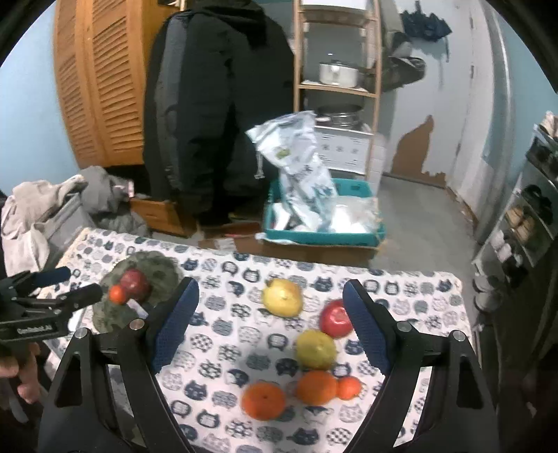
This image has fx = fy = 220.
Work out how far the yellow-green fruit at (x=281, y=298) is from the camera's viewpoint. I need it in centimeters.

35.6 cm

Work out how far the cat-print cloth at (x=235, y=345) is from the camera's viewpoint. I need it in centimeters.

34.1 cm

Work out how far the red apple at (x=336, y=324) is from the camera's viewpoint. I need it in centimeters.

32.5 cm

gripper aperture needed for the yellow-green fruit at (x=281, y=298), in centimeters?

7.1 cm

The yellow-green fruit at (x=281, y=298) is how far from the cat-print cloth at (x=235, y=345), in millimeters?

123 mm

